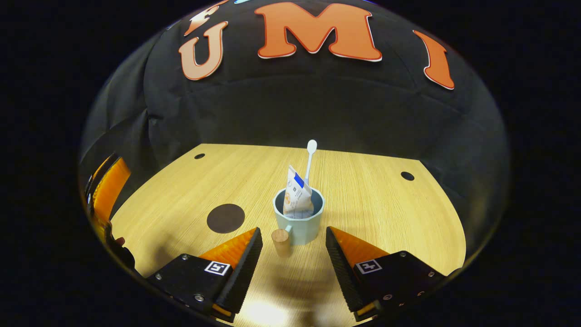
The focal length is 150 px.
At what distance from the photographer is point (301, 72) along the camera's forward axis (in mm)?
323

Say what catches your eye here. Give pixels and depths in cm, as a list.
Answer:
- desk [376,205]: 27.2 cm
- pale blue cup [300,223]: 16.4 cm

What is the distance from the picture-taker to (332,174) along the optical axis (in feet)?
1.254

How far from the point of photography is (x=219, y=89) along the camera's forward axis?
402mm

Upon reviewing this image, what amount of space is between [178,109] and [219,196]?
1.807ft

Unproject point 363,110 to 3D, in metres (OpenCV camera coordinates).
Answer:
(0.211, -0.193, 0.361)

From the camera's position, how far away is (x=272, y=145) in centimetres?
54.1

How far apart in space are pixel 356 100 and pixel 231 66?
413 millimetres

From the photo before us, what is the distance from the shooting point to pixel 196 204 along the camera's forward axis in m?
0.292

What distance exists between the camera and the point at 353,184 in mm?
341

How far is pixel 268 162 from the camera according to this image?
446 millimetres

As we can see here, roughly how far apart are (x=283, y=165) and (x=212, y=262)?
370mm

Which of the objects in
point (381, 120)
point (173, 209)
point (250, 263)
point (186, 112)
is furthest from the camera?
point (186, 112)

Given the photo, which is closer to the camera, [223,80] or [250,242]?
[250,242]

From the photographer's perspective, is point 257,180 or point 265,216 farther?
point 257,180

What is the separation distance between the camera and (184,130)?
0.541 meters

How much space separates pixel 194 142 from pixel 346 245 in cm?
76.5

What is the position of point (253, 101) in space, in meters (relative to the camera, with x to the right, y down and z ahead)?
(-0.126, -0.249, 0.424)
